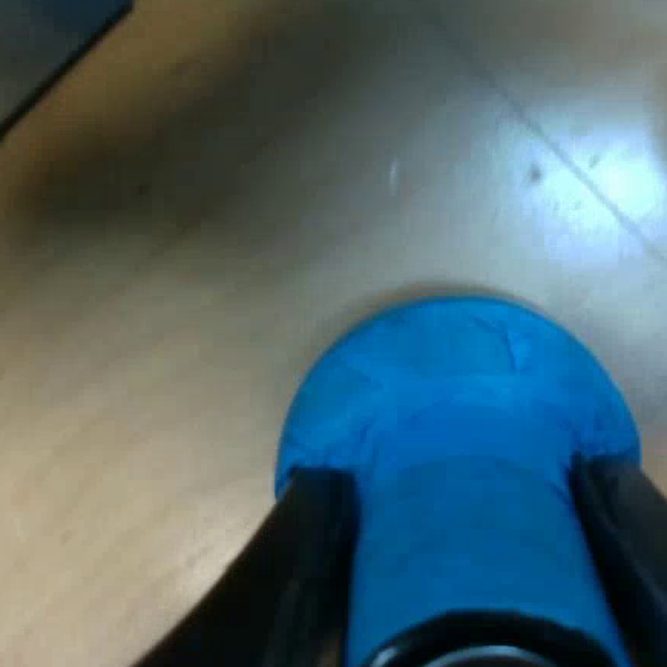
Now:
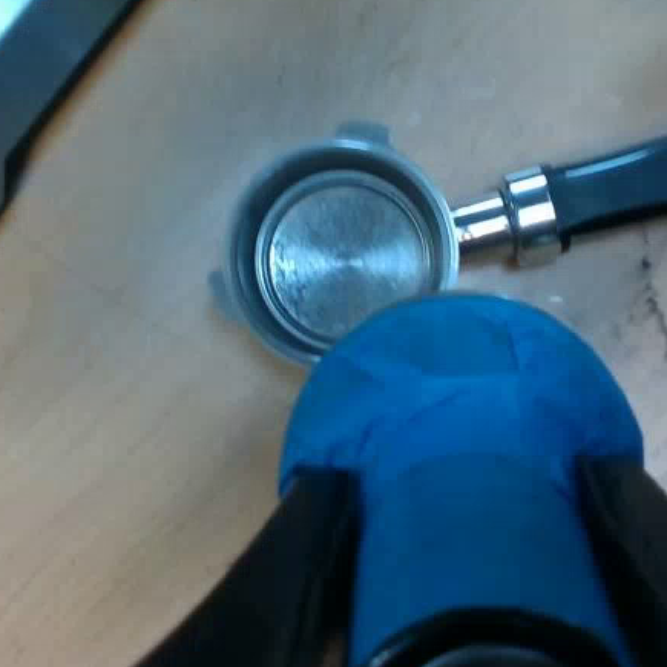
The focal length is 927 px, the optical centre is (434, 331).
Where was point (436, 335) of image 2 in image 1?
moved
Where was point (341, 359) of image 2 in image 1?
moved
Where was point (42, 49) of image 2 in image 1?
out of view
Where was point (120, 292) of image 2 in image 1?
[502, 52]
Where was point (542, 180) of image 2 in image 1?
out of view
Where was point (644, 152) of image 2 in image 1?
out of view
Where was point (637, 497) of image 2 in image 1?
on the gripper
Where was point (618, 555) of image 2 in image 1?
on the gripper
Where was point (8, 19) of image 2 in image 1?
out of view
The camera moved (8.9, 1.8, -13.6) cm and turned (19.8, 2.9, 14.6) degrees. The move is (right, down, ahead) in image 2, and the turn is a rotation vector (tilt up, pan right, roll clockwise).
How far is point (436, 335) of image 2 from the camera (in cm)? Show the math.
In image 1: it moved, so can't triangulate
Estimated depth: about 12.0 cm
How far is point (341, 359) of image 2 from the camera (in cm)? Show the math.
In image 1: it moved, so can't triangulate
Estimated depth: about 12.4 cm
